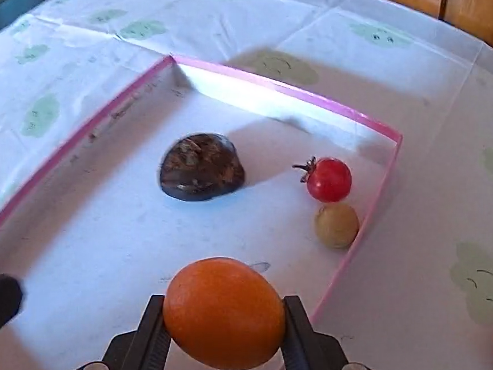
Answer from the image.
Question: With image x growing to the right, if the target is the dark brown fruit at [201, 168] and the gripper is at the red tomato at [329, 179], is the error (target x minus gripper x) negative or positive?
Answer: negative

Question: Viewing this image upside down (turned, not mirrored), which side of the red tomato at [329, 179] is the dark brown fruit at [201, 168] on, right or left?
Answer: right

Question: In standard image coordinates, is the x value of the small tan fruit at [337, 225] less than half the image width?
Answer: no

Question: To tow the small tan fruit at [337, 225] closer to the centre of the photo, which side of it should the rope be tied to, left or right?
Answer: left

